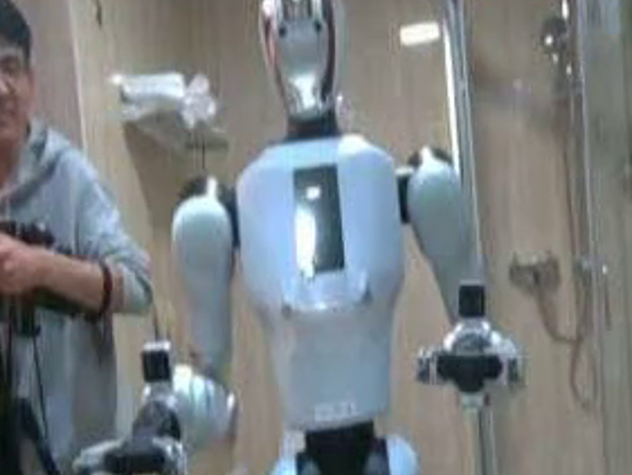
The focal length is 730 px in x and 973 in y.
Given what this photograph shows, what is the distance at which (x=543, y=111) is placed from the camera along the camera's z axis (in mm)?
2835

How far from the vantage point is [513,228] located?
284.8 centimetres

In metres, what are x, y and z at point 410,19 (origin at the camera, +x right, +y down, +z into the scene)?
(0.390, -0.647, 2.998)

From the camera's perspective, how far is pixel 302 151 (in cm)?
124.7

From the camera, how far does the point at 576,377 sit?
272.2 centimetres

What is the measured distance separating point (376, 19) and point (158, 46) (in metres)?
0.855

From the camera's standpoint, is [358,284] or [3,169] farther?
[3,169]

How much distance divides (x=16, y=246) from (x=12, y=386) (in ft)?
0.911

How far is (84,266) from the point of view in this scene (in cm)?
164.8

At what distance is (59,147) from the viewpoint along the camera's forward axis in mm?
1788

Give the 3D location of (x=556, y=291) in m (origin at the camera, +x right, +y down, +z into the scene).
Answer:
(0.947, 0.154, 2.773)

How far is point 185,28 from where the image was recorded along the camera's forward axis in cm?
295.3

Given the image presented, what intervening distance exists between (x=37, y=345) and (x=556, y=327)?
187.5 centimetres

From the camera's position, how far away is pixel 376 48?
119.36 inches

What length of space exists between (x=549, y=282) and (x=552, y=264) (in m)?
0.054

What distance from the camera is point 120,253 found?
1764 mm

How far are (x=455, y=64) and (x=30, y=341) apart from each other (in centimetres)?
181.4

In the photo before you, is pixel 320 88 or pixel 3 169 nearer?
pixel 320 88

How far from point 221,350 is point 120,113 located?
4.124 feet

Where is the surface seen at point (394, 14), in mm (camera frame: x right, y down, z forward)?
(329, -661, 3016)
